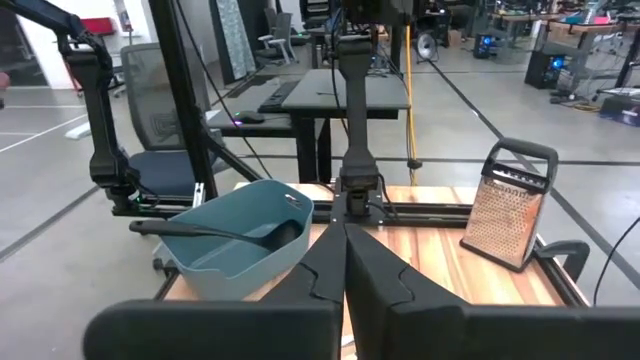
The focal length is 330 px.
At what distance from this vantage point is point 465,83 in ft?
16.887

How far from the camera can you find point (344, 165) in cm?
69.9

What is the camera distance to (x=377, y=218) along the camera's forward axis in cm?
75.8

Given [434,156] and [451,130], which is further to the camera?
[451,130]

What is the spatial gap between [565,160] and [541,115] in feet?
4.157

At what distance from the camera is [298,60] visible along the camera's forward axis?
5.276 m

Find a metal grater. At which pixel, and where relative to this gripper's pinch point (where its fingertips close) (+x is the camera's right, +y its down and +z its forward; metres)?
(512, 204), offset (0.350, 0.023, 0.487)

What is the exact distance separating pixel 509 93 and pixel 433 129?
192.0cm

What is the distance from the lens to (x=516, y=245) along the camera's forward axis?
2.018ft

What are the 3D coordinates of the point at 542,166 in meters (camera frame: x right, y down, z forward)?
(0.402, -0.028, 0.573)

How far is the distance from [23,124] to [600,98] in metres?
7.579

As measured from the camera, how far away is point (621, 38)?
409.9 centimetres

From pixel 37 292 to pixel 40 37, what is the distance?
537.1cm

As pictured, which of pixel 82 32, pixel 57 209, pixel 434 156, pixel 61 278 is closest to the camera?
pixel 82 32

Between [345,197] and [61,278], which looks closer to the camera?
[345,197]

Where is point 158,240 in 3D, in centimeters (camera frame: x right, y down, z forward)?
(-103.4, 38.0, 210.0)

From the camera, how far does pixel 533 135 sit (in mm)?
3332

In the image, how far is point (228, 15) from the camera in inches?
184.45
